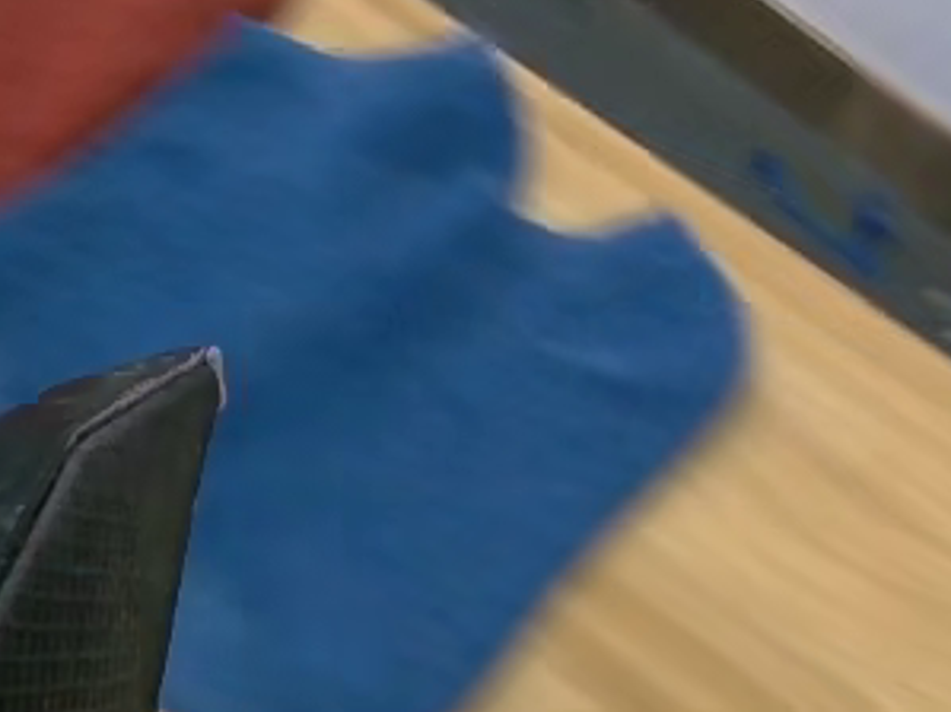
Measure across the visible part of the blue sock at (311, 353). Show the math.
Actual size ≈ 14.7 cm
Endpoints: (105, 142), (544, 593)
Apparent size = √((544 − 105)² + (593 − 142)²) = 629 px
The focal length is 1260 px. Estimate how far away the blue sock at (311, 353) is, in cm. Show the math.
Depth = focal length × actual size ÷ apparent size = 1260 × 14.7 ÷ 629 = 29.4 cm
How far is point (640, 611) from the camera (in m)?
0.269
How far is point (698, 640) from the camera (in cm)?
26.9
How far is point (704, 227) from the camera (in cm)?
33.3
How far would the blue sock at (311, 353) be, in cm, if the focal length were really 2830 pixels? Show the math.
Depth = focal length × actual size ÷ apparent size = 2830 × 14.7 ÷ 629 = 66.1 cm
